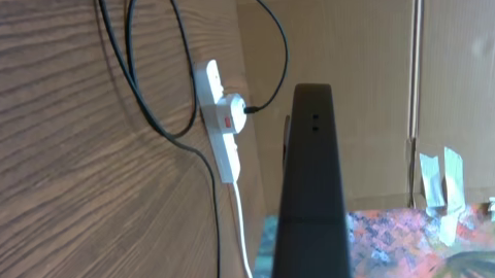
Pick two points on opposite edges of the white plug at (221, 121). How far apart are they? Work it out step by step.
Physical size ~ 6.0 cm
Edge pixels: (207, 125), (244, 115)
Size in pixels = sqrt((244 - 207)**2 + (125 - 115)**2) = 38 px
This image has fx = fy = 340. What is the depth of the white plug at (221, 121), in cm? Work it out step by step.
Depth = focal length * physical size / size in pixels = 340 * 6.0 / 38 = 53.7 cm
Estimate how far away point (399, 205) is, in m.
1.024
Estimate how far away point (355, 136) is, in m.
0.936
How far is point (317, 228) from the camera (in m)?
0.078
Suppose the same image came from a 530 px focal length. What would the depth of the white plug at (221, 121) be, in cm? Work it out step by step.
Depth = focal length * physical size / size in pixels = 530 * 6.0 / 38 = 83.7 cm
